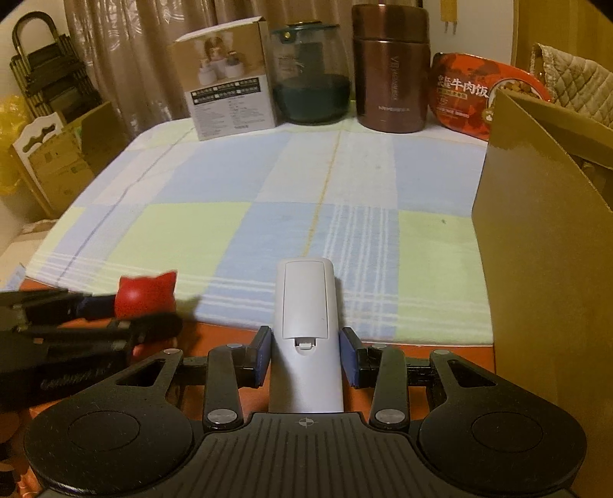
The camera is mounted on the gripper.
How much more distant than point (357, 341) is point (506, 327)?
2.7 centimeters.
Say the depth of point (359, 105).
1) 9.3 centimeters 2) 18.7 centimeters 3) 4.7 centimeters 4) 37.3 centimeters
4
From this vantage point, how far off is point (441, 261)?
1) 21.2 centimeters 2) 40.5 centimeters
1
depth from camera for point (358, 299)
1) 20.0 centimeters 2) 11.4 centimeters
1
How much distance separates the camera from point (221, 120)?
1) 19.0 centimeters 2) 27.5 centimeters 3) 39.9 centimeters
3
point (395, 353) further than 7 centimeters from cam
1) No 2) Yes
2
